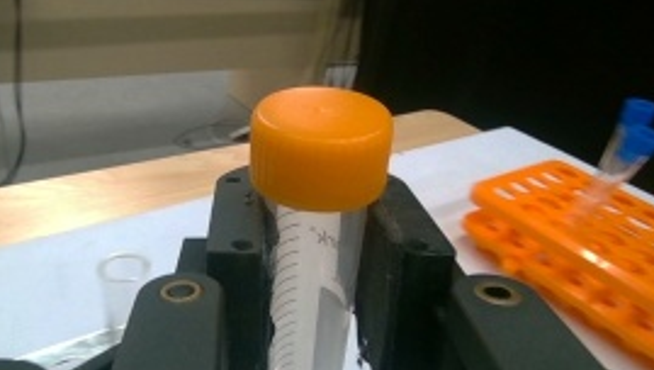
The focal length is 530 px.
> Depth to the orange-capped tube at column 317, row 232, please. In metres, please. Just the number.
0.1
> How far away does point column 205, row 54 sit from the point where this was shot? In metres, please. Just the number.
1.7
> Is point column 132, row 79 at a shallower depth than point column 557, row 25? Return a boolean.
False
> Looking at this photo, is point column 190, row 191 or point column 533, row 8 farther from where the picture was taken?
point column 533, row 8
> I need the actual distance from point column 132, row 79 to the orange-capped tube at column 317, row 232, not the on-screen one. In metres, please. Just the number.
2.5
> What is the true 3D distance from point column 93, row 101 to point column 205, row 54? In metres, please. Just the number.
0.7
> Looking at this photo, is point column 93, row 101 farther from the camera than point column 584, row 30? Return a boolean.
True
